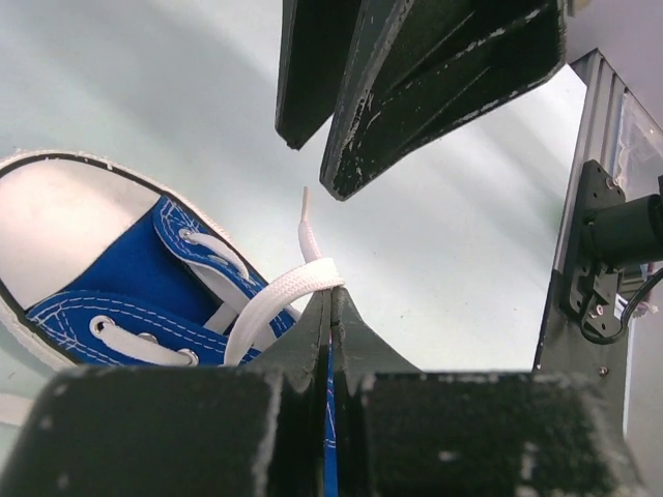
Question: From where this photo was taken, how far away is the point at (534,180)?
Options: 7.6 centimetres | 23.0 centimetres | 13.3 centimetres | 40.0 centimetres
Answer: 40.0 centimetres

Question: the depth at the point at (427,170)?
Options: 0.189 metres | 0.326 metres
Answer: 0.326 metres

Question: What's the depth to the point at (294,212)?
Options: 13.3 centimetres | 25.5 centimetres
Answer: 25.5 centimetres

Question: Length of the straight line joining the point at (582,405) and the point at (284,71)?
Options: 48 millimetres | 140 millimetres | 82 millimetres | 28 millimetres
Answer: 140 millimetres

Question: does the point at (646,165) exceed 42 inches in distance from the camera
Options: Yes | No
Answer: No

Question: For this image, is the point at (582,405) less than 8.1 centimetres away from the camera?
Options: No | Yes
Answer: Yes

